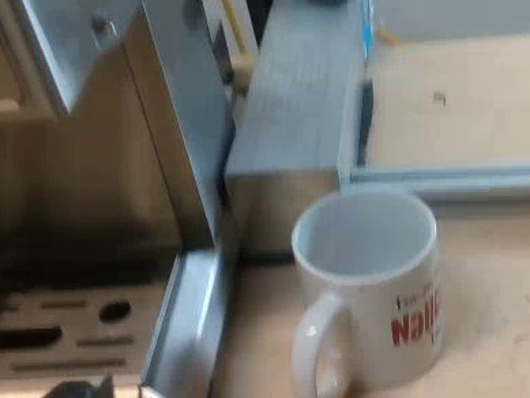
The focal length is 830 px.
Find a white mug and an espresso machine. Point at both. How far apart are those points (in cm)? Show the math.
White mug: pixel (364, 244), depth ≈ 51.3 cm
Espresso machine: pixel (59, 246), depth ≈ 54.6 cm
Difference across the image ≈ 19.8 cm
Depth difference = 54.6 − 51.3 = 3.3 cm
Distance = √(difference across the image² + depth difference²) = √(19.8² + 3.3²) = 20.1 cm
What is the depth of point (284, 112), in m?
0.605
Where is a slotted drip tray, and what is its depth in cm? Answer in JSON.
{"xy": [49, 319], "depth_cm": 49.7}
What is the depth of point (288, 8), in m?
0.743
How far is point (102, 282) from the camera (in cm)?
51.6
